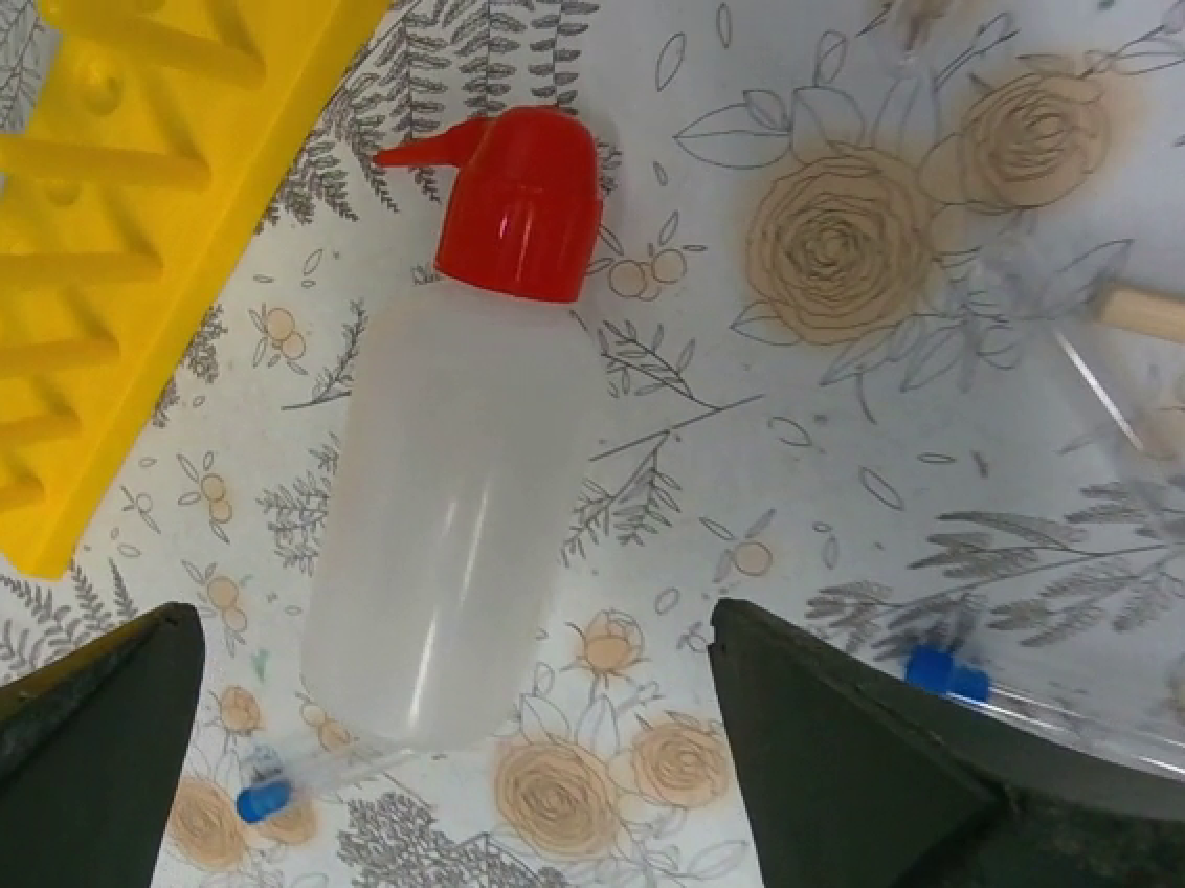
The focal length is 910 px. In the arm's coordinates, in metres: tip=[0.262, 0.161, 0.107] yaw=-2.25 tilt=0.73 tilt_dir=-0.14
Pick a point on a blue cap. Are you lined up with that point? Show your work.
Blue cap: pixel (930, 664)
Spot straight below the gripper: (622, 488)
Offset right in the picture ≈ 0.077 m
Offset up in the picture ≈ -0.034 m
Picture right, in the arm's axes = (cos(yaw), sin(yaw)) = (cos(-2.25), sin(-2.25)) = (-0.628, -0.778)
Picture up, in the arm's axes = (-sin(yaw), cos(yaw)) = (0.778, -0.628)
Move = offset right * picture right + offset up * picture up = 0.077 * (-0.628, -0.778) + (-0.034) * (0.778, -0.628) = (-0.075, -0.039) m
Goal = tip + move = (0.262, 0.161) + (-0.075, -0.039) = (0.187, 0.122) m
Distance to move = sqrt((-0.075)^2 + (-0.039)^2) = 0.085 m
Lined up (within 0.02 m)? 0.085 >= 0.02, so no
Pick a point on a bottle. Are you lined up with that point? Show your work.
Bottle: pixel (480, 388)
Spot straight below the gripper: (622, 488)
Offset right in the picture ≈ -0.021 m
Offset up in the picture ≈ 0.031 m
Picture right, in the arm's axes = (cos(yaw), sin(yaw)) = (cos(-2.25), sin(-2.25)) = (-0.628, -0.778)
Picture up, in the arm's axes = (-sin(yaw), cos(yaw)) = (0.778, -0.628)
Move = offset right * picture right + offset up * picture up = -0.021 * (-0.628, -0.778) + 0.031 * (0.778, -0.628) = (0.037, -0.003) m
Goal = tip + move = (0.262, 0.161) + (0.037, -0.003) = (0.299, 0.158) m
Distance to move = sqrt(0.037^2 + (-0.003)^2) = 0.037 m
Lined up (within 0.02 m)? 0.037 >= 0.02, so no
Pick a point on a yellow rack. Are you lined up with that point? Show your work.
Yellow rack: pixel (160, 204)
Spot straight below the gripper: (622, 488)
Offset right in the picture ≈ -0.133 m
Offset up in the picture ≈ 0.075 m
Picture right, in the arm's axes = (cos(yaw), sin(yaw)) = (cos(-2.25), sin(-2.25)) = (-0.628, -0.778)
Picture up, in the arm's axes = (-sin(yaw), cos(yaw)) = (0.778, -0.628)
Move = offset right * picture right + offset up * picture up = -0.133 * (-0.628, -0.778) + 0.075 * (0.778, -0.628) = (0.142, 0.056) m
Goal = tip + move = (0.262, 0.161) + (0.142, 0.056) = (0.404, 0.217) m
Distance to move = sqrt(0.142^2 + 0.056^2) = 0.153 m
Lined up (within 0.02 m)? 0.153 >= 0.02, so no
